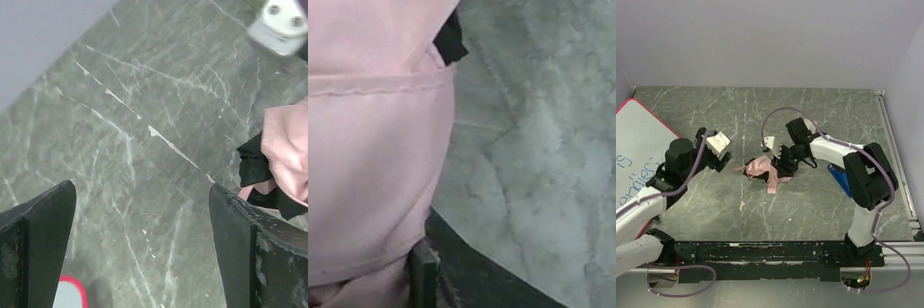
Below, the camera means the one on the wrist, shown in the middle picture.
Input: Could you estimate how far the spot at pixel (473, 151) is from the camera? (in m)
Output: Estimated at 0.156 m.
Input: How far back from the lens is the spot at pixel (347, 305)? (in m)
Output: Looks like 0.101 m.
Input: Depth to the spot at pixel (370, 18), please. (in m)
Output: Around 0.087 m.
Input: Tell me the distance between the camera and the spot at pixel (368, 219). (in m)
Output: I'd estimate 0.098 m.
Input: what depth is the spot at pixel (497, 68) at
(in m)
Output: Maybe 0.152 m.
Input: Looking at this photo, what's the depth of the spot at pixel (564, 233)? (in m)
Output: I'd say 0.164 m.
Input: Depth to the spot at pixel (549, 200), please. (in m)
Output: That's 0.162 m.
